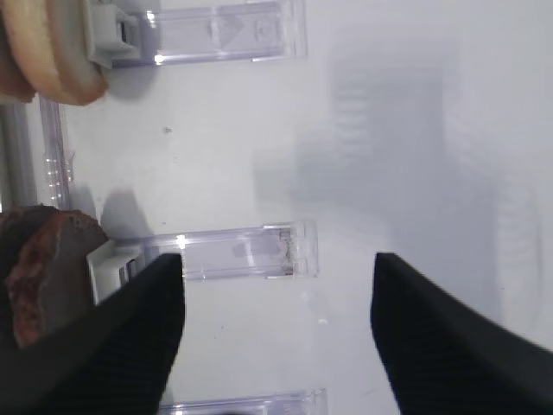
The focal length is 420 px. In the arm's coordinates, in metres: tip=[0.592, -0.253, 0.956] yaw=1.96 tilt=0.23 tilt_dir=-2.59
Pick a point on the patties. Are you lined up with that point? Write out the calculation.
Patties: pixel (39, 277)
Where the gripper would land: (285, 193)
Offset right in the image ≈ -0.119 m
Offset up in the image ≈ -0.030 m
Image right, in the arm's axes = (cos(yaw), sin(yaw)) = (cos(1.96), sin(1.96)) = (-0.379, 0.925)
Image up, in the arm's axes = (-sin(yaw), cos(yaw)) = (-0.925, -0.379)
Move = offset right · image right + offset up · image up = -0.119 · (-0.379, 0.925) + (-0.030) · (-0.925, -0.379) = (0.073, -0.099) m
New position = tip + move = (0.592, -0.253) + (0.073, -0.099) = (0.665, -0.352) m
Distance to move = √(0.073² + (-0.099)²) = 0.123 m
Lined up (within 0.02 m)? 0.123 ≥ 0.02, so no
